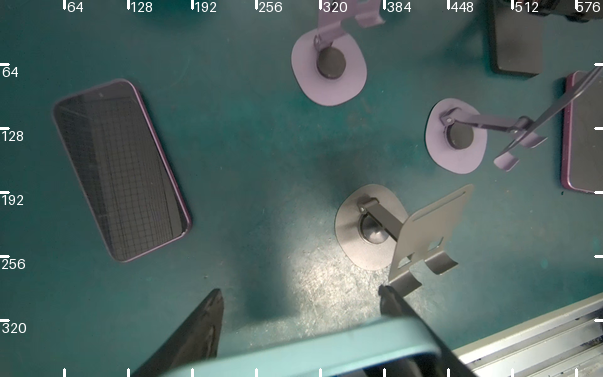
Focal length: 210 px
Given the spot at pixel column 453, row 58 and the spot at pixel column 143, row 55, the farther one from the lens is the spot at pixel column 453, row 58.
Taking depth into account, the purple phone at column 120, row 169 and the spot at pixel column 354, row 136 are nine inches apart.
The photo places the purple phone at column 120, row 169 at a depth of eight inches.
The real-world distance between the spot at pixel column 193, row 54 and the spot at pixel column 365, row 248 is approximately ten inches.
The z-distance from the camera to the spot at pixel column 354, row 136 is nine inches.
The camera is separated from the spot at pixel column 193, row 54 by nine inches.
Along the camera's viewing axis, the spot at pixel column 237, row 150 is nine inches out.
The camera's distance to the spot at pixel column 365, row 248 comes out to nine inches.
